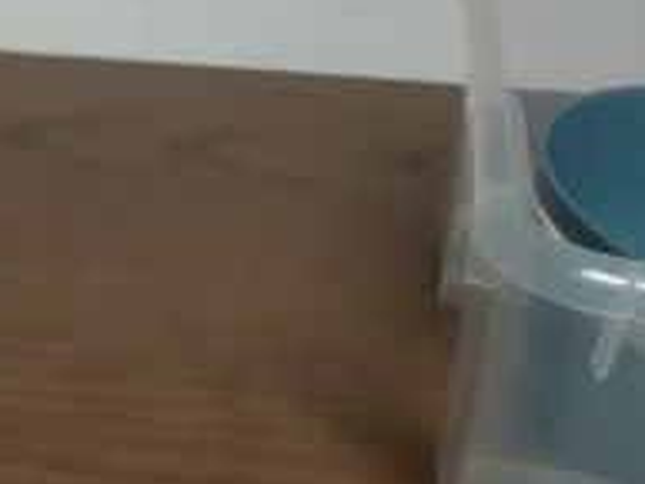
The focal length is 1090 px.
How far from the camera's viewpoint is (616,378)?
24.3cm

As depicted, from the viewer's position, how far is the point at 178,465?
349mm

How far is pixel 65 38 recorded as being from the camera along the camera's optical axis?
1.966 ft

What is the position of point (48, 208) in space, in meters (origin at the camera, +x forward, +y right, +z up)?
(0.467, -0.119, 0.015)

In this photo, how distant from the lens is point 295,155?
21.39 inches

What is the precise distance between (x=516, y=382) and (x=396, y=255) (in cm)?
22.3

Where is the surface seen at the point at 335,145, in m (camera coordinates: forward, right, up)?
(0.557, 0.006, 0.050)

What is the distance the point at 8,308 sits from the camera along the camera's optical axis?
0.404m

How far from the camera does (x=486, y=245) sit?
0.770ft

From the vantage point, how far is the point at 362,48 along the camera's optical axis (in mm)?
628

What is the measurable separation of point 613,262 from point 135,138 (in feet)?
1.136

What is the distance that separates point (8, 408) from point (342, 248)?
17.1 cm

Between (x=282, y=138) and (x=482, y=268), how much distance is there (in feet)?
1.063

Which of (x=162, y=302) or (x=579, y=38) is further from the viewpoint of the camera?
(x=579, y=38)

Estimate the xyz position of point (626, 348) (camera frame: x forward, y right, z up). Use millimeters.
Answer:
(235, 65, -23)

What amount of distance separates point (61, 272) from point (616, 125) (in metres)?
0.223

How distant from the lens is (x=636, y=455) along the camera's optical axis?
25.9 cm

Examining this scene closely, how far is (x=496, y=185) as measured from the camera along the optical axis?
0.247m

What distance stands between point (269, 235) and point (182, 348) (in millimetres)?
90
